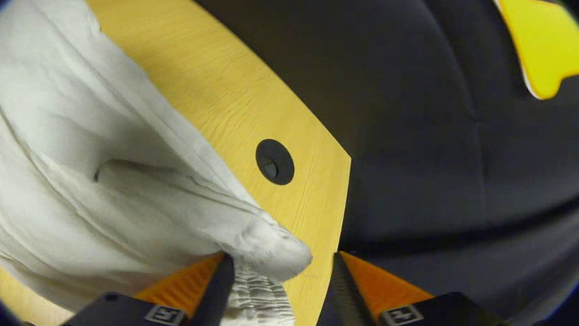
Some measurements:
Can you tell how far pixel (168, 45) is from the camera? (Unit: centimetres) 27.3 centimetres
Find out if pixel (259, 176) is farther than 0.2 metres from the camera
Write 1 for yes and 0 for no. 1
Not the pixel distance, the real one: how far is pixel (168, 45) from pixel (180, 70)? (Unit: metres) 0.062 metres
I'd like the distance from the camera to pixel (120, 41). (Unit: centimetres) 20.8 centimetres
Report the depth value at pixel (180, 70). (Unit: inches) 10.8 inches
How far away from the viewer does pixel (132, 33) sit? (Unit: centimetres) 22.7 centimetres
